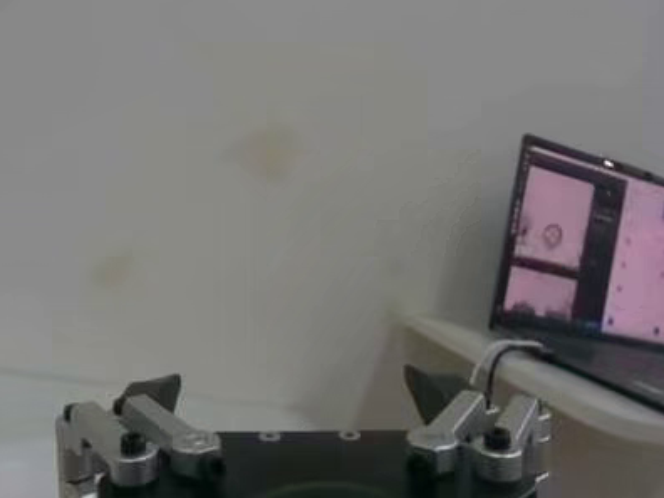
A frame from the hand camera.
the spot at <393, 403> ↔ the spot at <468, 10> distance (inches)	21.9
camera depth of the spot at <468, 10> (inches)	30.7
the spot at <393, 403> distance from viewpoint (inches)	31.6
